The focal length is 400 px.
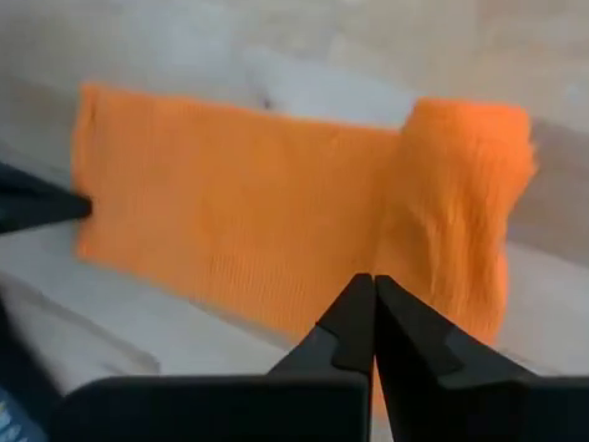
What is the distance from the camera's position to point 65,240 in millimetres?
255

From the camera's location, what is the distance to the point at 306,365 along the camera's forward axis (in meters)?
0.060

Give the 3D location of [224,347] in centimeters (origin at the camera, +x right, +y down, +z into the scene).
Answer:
(-3.6, 6.6, 21.3)

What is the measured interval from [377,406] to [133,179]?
6.48 inches

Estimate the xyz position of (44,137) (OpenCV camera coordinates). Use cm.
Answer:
(-14.3, -4.8, 24.5)

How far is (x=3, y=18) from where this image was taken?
24.1cm

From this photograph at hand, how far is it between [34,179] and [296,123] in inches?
5.77

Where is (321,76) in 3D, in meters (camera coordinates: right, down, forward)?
(0.011, -0.058, 0.161)

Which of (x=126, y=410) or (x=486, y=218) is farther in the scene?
(x=486, y=218)

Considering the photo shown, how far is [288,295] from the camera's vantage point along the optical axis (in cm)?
18.8

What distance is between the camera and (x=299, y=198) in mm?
176

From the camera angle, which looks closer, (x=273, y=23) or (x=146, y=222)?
(x=273, y=23)

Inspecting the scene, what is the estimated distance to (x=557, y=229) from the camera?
0.132m

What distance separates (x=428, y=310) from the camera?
79 millimetres

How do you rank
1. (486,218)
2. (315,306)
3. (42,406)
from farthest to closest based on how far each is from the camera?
1. (42,406)
2. (315,306)
3. (486,218)

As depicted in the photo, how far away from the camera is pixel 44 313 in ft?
0.916

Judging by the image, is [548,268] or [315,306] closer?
[548,268]

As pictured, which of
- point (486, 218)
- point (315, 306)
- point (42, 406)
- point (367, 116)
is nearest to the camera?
point (486, 218)

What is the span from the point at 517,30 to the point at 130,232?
7.99 inches

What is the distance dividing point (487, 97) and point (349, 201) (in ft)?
0.211

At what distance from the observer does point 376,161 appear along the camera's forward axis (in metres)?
0.157

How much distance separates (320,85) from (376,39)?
2.8 cm

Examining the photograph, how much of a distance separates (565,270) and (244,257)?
13.5 centimetres
